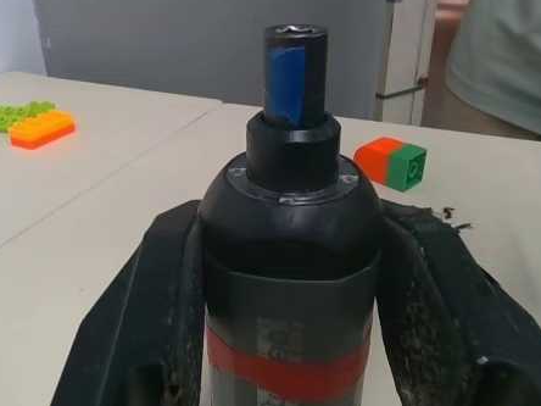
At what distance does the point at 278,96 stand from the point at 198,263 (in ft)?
0.099

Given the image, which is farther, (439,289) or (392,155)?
(392,155)

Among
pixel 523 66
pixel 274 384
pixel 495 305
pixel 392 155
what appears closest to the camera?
pixel 495 305

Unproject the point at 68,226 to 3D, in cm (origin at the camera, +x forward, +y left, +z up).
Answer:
(37.5, 15.9, -1.8)

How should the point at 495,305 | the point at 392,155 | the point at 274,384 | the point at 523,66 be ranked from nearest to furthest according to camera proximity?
the point at 495,305
the point at 274,384
the point at 392,155
the point at 523,66

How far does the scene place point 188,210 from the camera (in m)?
0.088

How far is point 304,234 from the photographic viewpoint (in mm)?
76

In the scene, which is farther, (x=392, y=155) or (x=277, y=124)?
(x=392, y=155)

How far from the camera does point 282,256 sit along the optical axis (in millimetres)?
77

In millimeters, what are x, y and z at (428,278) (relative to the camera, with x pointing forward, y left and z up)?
(70, -22, -11)

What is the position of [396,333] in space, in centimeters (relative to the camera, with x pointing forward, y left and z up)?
(8.3, -2.1, -2.2)

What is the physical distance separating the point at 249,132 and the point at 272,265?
0.022 m

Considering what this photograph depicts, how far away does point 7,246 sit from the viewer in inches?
13.80

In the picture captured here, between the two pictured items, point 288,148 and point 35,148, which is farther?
point 35,148

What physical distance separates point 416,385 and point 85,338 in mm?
49

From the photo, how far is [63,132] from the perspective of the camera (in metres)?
0.538

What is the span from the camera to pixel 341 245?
0.250 ft

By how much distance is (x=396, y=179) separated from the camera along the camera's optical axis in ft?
1.382

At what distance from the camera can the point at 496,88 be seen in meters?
0.925

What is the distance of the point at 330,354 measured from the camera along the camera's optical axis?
0.283ft

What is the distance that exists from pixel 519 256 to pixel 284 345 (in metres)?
0.304

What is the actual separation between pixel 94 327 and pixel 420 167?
40.4cm
